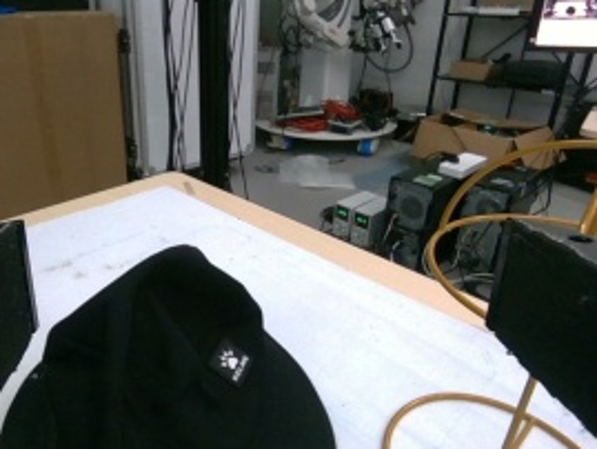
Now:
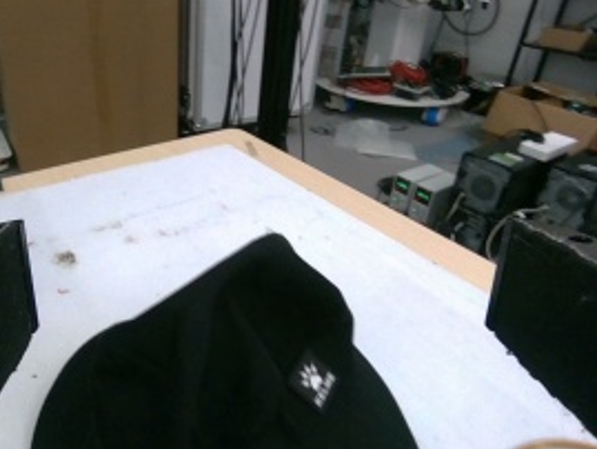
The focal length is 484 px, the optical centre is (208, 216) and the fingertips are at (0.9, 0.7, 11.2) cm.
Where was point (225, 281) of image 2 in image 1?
[141, 278]
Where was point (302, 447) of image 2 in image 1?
[223, 413]
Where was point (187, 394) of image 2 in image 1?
[116, 363]
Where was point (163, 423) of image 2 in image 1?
[101, 390]
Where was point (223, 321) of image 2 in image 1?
[144, 310]
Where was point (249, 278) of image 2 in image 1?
[163, 277]
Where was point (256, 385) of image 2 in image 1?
[175, 359]
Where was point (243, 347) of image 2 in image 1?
[162, 331]
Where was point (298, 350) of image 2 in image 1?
[216, 339]
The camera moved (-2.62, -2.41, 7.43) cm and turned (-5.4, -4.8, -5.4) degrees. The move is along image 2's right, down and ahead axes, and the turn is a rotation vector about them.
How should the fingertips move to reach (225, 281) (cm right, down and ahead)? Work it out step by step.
In image 1: (141, 278)
Lens distortion: small
Corrected for the turn = (141, 278) rotated by (5.4, 4.8, 5.4) degrees = (179, 227)
Disparity in y = 227 − 281 = -54 px
Pixels from centre = 227 − 216 = 11 px
Depth = (focal length × move down − pixels from centre × move ahead) / disparity = (484 × (-2.41) − 11 × 7.43) / (-54) = (-1166.44 − 81.73) / (-54) = -1248.17 / (-54) = 23.1 cm
Right of the camera = (x − centre x) × depth / focal length = (225 − 208) × 23.1 / 484 = 0.8 cm
Down from the camera = (y − centre y) × depth / focal length = (281 − 216) × 23.1 / 484 = 3.1 cm
From the fingertips = (right, down, depth) − fingertips = (0.8, 3.1, 23.1) − (0.9, 0.7, 11.2) = (-0.1, 2.4, 11.9) cm
Between the fingers? no
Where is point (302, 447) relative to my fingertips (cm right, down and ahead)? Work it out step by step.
In image 1: (223, 413)
Lens distortion: small
Corrected for the turn = (223, 413) rotated by (5.4, 4.8, 5.4) degrees = (247, 365)
Disparity in y = 365 − 447 = -82 px
Pixels from centre = 365 − 216 = 149 px
Depth = (focal length × move down − pixels from centre × move ahead) / disparity = (484 × (-2.41) − 149 × 7.43) / (-82) = (-1166.44 − 1107.07) / (-82) = -2273.51 / (-82) = 27.7 cm
Right of the camera = (x − centre x) × depth / focal length = (302 − 208) × 27.7 / 484 = 5.4 cm
Down from the camera = (y − centre y) × depth / focal length = (447 − 216) × 27.7 / 484 = 13.2 cm
From the fingertips = (right, down, depth) − fingertips = (5.4, 13.2, 27.7) − (0.9, 0.7, 11.2) = (4.5, 12.5, 16.5) cm
Between the fingers? no
